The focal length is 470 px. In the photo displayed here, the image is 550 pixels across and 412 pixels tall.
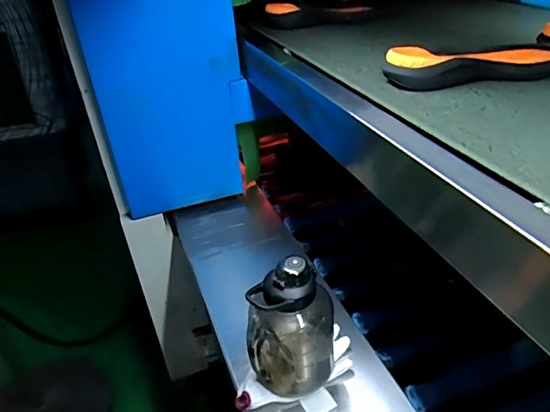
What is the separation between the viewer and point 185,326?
1.385 meters

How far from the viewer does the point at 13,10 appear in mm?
1403

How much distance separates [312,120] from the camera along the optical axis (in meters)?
0.730

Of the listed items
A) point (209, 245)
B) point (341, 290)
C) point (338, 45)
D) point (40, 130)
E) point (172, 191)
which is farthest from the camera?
point (40, 130)

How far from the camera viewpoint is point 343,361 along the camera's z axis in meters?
0.753

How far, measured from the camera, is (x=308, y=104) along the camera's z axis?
0.722 meters

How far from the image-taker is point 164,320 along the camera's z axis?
1.364 meters

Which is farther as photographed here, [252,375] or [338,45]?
[338,45]

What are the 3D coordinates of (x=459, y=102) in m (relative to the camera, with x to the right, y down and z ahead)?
(0.249, -0.139, 0.613)

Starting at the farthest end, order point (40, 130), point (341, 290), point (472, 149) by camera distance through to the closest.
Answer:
point (40, 130) > point (341, 290) > point (472, 149)

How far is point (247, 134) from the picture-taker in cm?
114.3

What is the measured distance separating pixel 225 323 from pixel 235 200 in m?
0.412

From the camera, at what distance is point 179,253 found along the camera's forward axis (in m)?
1.242

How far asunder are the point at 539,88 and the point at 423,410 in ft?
1.732

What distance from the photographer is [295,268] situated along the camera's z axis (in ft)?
2.145

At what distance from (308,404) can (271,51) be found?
2.114ft

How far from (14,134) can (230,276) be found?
1176 mm

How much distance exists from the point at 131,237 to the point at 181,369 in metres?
0.498

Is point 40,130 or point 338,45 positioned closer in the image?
point 338,45

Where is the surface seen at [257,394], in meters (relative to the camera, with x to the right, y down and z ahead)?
(-0.025, 0.288, 0.723)

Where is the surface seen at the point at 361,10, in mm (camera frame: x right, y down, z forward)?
(172, -390, 925)

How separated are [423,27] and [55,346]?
149.1 cm

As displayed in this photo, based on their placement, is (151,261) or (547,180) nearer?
(547,180)
